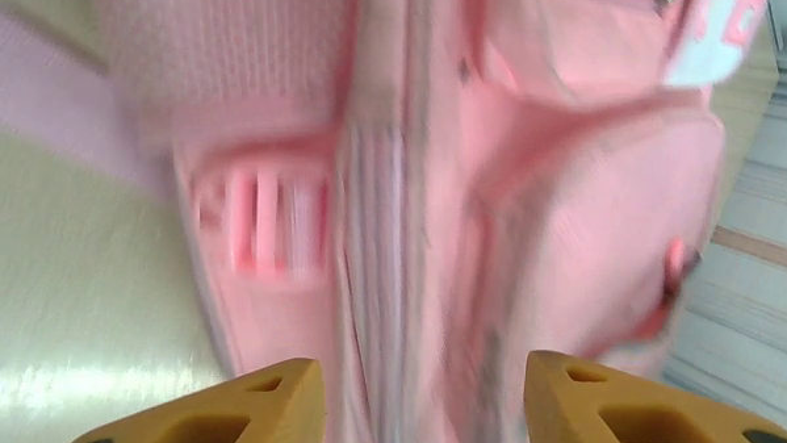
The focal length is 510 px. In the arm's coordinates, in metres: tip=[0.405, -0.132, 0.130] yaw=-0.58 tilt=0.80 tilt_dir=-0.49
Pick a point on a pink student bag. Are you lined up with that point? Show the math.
Pink student bag: pixel (375, 250)
Going straight down, the gripper lands at: (171, 199)
Error right in the picture ≈ 0.019 m
Error up in the picture ≈ 0.006 m (measured in the arm's xy plane; from this camera angle, the point appears below the landing spot)
Picture right, in the arm's axes = (cos(yaw), sin(yaw)) = (cos(-0.58), sin(-0.58)) = (0.836, -0.548)
Picture up, in the arm's axes = (-sin(yaw), cos(yaw)) = (0.548, 0.836)
Move = error right * picture right + error up * picture up = 0.019 * (0.836, -0.548) + 0.006 * (0.548, 0.836) = (0.019, -0.005) m
New position = tip + move = (0.405, -0.132) + (0.019, -0.005) = (0.424, -0.137) m
Distance to move = sqrt(0.019^2 + (-0.005)^2) = 0.01965 m
Lined up (within 0.02 m)? 0.01965 < 0.02, so yes
